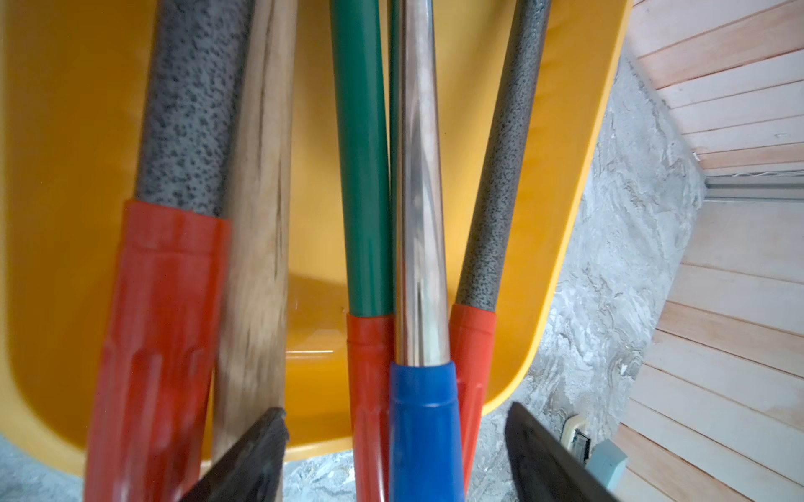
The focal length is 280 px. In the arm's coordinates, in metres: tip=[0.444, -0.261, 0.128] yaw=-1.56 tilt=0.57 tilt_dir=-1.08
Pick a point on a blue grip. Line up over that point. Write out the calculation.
Blue grip: pixel (425, 422)
Where the gripper would land: (369, 382)
Gap right in the image ≈ 0.011 m
Gap up in the image ≈ -0.005 m
Image right, in the arm's axes = (cos(yaw), sin(yaw)) = (cos(-1.56), sin(-1.56)) = (0.011, -1.000)
Image up, in the arm's axes = (-sin(yaw), cos(yaw)) = (1.000, 0.011)
Move = gap right * image right + gap up * image up = 0.011 * (0.011, -1.000) + (-0.005) * (1.000, 0.011) = (-0.005, -0.011) m
Target = tip + move = (0.444, -0.261) + (-0.005, -0.011) = (0.439, -0.272) m
Length of the move = sqrt((-0.005)^2 + (-0.011)^2) = 0.012 m
Already lined up (within 0.02 m)? 0.012 < 0.02, so yes
